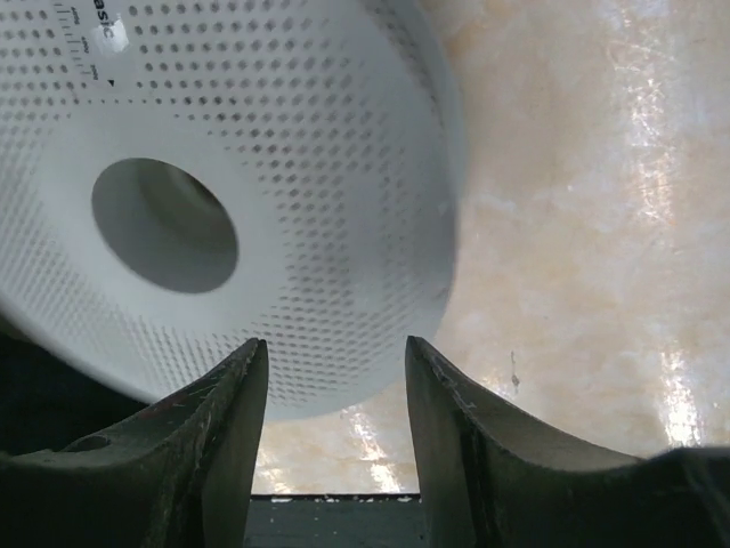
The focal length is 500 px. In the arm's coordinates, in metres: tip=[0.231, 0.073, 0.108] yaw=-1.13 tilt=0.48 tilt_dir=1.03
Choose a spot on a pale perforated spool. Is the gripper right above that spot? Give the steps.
Pale perforated spool: at (286, 96)
Where the gripper would land: (358, 304)
Error right in the image ≈ -0.019 m
Error up in the image ≈ 0.069 m
Image right, in the arm's axes = (cos(yaw), sin(yaw)) = (cos(-1.13), sin(-1.13)) = (0.427, -0.904)
Image up, in the arm's axes = (-sin(yaw), cos(yaw)) = (0.904, 0.427)
Move = error right × image right + error up × image up = -0.019 × (0.427, -0.904) + 0.069 × (0.904, 0.427) = (0.054, 0.047) m
Goal = tip + move = (0.231, 0.073) + (0.054, 0.047) = (0.285, 0.120) m
Length of the move = √(0.054² + 0.047²) = 0.072 m
Lined up (within 0.02 m)? 0.072 ≥ 0.02, so no
